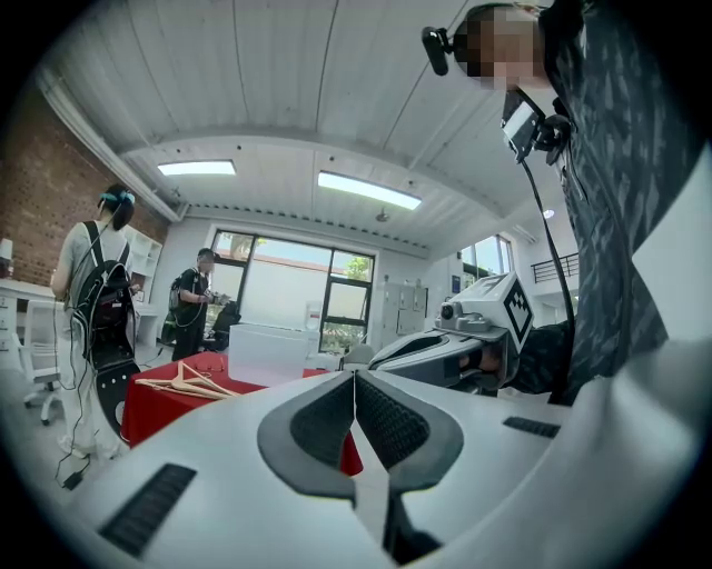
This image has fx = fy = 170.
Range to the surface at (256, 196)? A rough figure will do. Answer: approx. 2.6 m
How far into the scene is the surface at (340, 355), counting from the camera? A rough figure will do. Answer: approx. 3.2 m
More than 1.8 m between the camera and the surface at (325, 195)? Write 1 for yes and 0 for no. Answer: 1
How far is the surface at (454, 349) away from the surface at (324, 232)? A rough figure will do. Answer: approx. 3.6 m
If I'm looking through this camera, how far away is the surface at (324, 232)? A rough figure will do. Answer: approx. 3.4 m
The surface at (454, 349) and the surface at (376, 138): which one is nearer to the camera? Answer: the surface at (454, 349)
